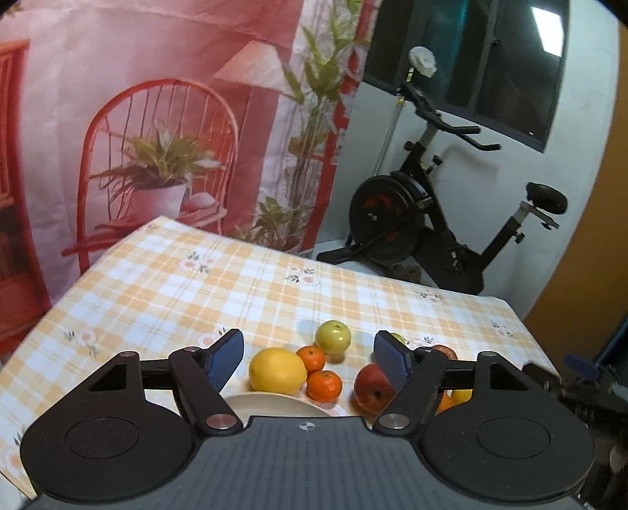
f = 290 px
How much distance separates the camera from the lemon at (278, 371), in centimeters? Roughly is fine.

29 cm

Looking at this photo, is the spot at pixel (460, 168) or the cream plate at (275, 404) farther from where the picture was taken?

The spot at pixel (460, 168)

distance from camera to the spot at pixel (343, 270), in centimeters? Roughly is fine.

59 cm

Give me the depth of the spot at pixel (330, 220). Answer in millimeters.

1712 mm

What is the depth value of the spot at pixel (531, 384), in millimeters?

62 mm

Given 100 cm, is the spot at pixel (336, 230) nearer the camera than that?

No

